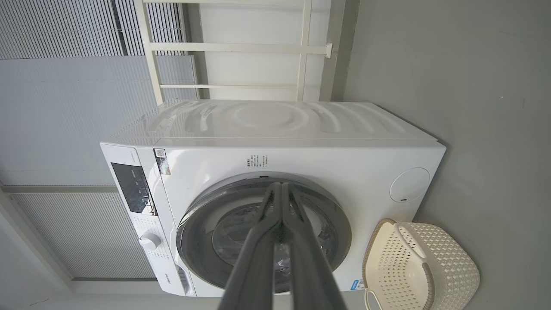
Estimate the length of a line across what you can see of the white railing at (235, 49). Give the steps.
True span ~ 88.9 cm
Edges: (145, 52), (332, 46)
Span in the image = sqrt((332 - 145)**2 + (52 - 46)**2) = 187 px
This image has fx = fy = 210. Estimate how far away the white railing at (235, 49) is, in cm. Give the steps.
Distance = focal length * true span / span in the image = 210 * 88.9 / 187 = 99.8 cm
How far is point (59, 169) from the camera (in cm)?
139.1
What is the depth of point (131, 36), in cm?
105.9
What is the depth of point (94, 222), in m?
1.615
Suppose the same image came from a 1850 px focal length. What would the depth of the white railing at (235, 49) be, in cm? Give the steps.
Distance = focal length * true span / span in the image = 1850 * 88.9 / 187 = 879.5 cm
